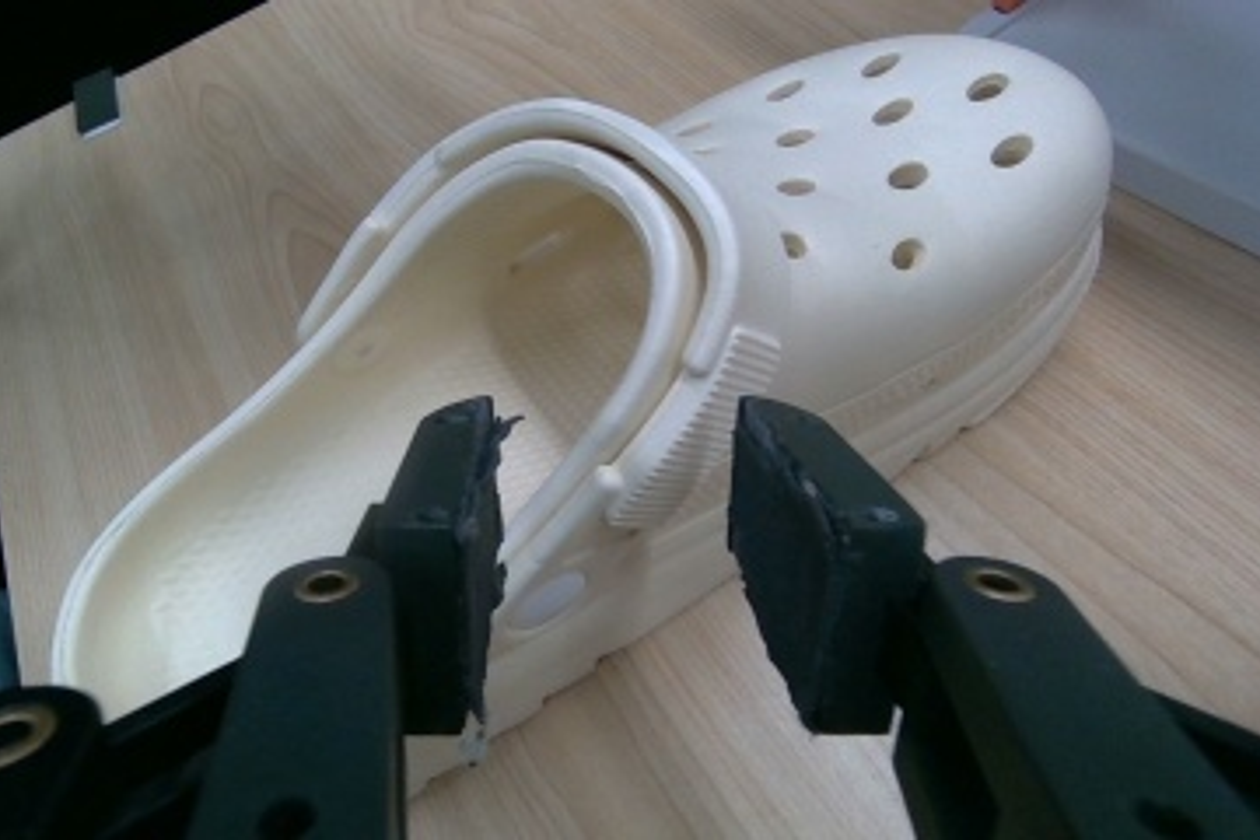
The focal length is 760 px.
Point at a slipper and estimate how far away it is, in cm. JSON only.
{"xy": [817, 246], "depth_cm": 14.8}
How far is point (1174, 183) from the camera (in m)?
0.211
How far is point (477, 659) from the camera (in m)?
0.080
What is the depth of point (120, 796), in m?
0.061
